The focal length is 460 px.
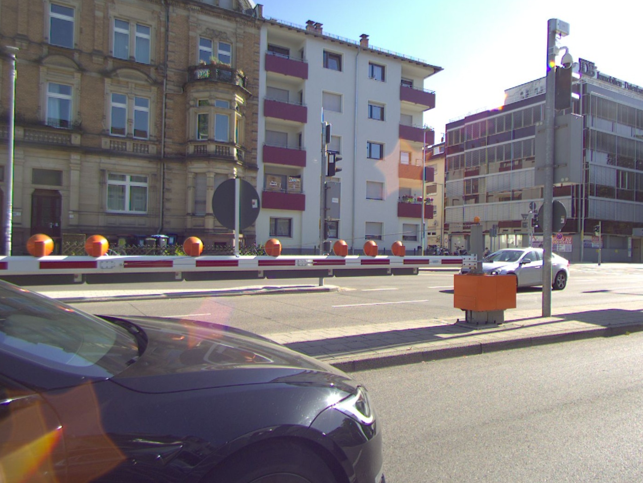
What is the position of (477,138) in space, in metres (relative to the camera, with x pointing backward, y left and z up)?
(-54.69, -18.97, 12.00)

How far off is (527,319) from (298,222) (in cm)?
2295

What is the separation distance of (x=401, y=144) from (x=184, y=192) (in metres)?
17.4

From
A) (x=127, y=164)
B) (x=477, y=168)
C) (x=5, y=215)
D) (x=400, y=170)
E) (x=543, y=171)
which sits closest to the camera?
(x=543, y=171)

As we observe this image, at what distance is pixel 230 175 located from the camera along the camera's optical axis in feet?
83.2

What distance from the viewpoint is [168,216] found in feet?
83.8

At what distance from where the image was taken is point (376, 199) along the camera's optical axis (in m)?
32.4

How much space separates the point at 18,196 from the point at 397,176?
79.5 feet

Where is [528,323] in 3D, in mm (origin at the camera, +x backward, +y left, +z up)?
(-7049, -3219, -1219)

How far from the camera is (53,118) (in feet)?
76.8

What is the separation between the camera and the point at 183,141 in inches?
1017

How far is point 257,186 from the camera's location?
92.2ft

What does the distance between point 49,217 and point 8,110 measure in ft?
17.1

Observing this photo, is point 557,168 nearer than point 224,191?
Yes

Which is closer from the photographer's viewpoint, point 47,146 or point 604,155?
point 47,146

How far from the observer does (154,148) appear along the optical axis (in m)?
25.4

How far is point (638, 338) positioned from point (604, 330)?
1.62ft

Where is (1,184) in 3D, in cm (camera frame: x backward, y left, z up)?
(-2209, 1537, 264)

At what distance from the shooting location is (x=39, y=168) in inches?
903

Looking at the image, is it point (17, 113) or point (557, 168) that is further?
point (17, 113)

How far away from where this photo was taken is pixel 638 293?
1343cm

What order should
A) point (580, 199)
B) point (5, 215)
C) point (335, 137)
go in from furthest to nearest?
point (580, 199), point (335, 137), point (5, 215)

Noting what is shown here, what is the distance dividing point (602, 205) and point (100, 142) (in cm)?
4544
